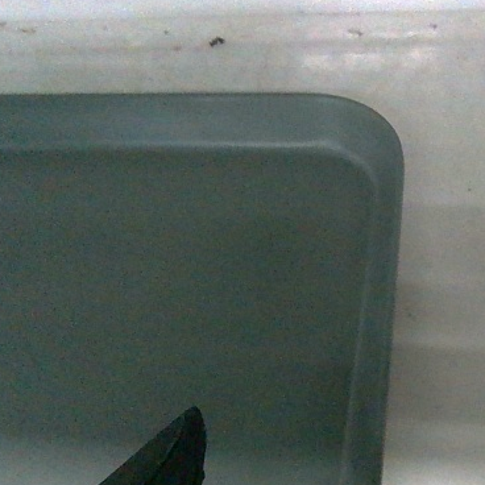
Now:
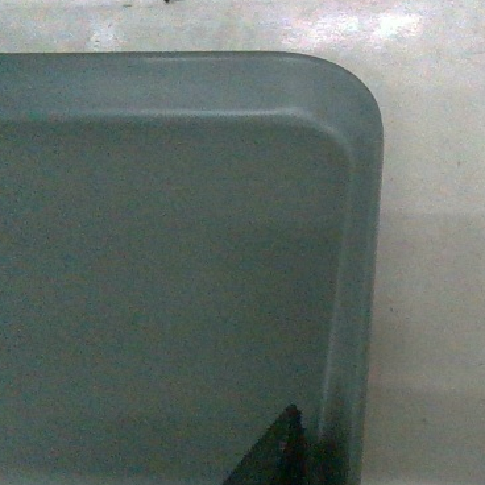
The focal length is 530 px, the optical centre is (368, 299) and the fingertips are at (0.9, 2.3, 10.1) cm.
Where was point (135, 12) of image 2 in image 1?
[184, 54]
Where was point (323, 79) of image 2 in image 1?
[352, 116]
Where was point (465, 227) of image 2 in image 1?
[475, 244]
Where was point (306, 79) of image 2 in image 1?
[338, 116]
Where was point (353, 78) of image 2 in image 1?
[379, 116]
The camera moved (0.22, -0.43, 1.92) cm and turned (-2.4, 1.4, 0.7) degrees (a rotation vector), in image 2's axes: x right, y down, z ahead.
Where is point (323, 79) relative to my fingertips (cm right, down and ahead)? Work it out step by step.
Match in image 1: (352, 116)
Lens distortion: small
Without the rotation = (352, 116) rotated by (2.4, -1.4, -0.7) degrees = (336, 91)
Parallax in x = 336 - 323 = 13 px
Pixels from centre = 336 - 368 = -32 px
Depth = (focal length * move right - pixels from centre * move ahead) / parallax = (530 * 0.22 - (-32) * 1.92) / 13 = (116.6 - (-61.44)) / 13 = 178.04 / 13 = 13.7 cm
Right of the camera = (x - centre x) * depth / focal length = (323 - 368) * 13.7 / 530 = -1.2 cm
Down from the camera = (y - centre y) * depth / focal length = (79 - 299) * 13.7 / 530 = -5.7 cm
Offset = (right, down, depth) - fingertips = (-1.2, -5.7, 13.7) - (0.9, 2.3, 10.1) = (-2.1, -8.0, 3.6) cm
If I closed now, would that point be between the fingertips? no
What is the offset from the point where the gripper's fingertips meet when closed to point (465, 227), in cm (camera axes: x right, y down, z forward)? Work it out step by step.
Match in image 1: (475, 244)
Lens distortion: small
Without the rotation = (475, 244) rotated by (2.4, -1.4, -0.7) degrees = (461, 221)
Parallax in y = 221 - 227 = -6 px, too small to triangulate
Depth by eye: about 13.4 cm
Right of the camera = (x - centre x) * depth / focal length = (465 - 368) * 13.4 / 530 = 2.5 cm
Down from the camera = (y - centre y) * depth / focal length = (227 - 299) * 13.4 / 530 = -1.8 cm
Offset = (right, down, depth) - fingertips = (2.5, -1.8, 13.4) - (0.9, 2.3, 10.1) = (1.6, -4.1, 3.3) cm
If I closed now, would that point be between the fingertips? no
